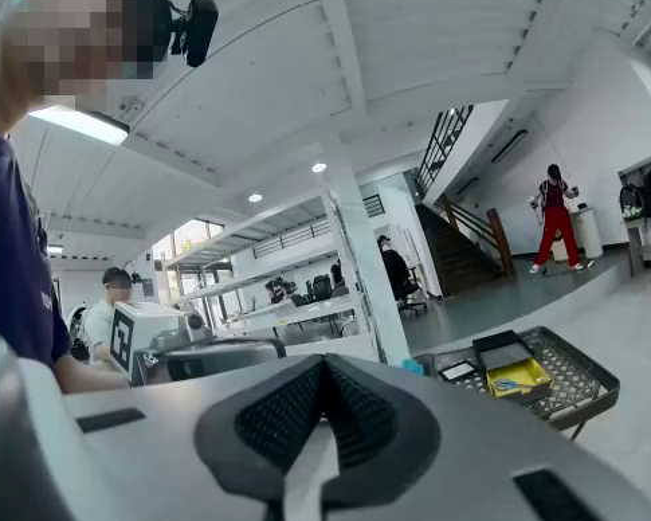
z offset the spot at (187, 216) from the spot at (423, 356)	0.89 m
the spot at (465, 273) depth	3.56 m
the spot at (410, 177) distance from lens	7.64 m
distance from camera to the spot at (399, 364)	1.70 m
